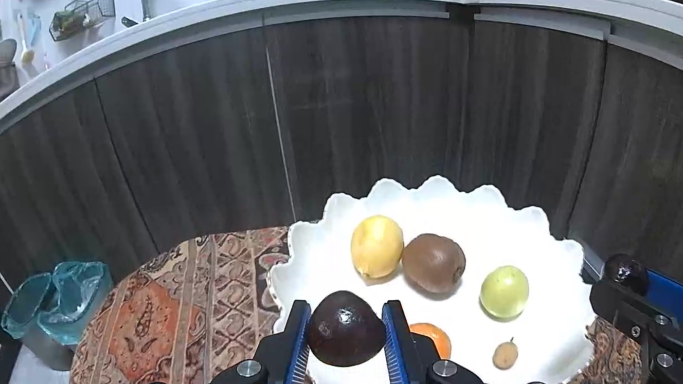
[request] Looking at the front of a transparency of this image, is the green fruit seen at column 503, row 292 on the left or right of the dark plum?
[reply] Right
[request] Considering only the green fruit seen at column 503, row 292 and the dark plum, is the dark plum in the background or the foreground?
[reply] The foreground
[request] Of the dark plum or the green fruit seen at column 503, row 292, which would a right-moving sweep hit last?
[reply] The green fruit
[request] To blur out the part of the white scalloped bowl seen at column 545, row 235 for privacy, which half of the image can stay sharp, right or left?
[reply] Left
